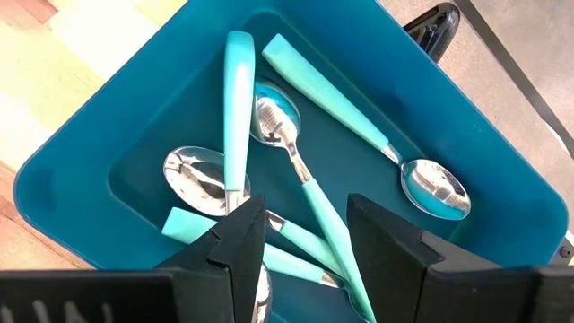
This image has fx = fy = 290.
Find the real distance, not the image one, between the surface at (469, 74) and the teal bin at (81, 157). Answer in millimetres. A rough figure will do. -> About 1561 mm, straight-line.
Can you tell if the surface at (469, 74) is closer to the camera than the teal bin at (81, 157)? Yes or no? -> No
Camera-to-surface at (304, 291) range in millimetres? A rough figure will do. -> Estimated at 214 mm.
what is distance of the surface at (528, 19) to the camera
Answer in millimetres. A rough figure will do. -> 1412 mm.
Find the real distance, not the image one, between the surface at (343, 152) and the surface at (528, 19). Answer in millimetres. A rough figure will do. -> My estimate is 1783 mm.
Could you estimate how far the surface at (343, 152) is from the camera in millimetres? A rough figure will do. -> The surface at (343, 152) sits about 220 mm away.
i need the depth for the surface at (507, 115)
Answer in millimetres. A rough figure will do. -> 1385 mm.
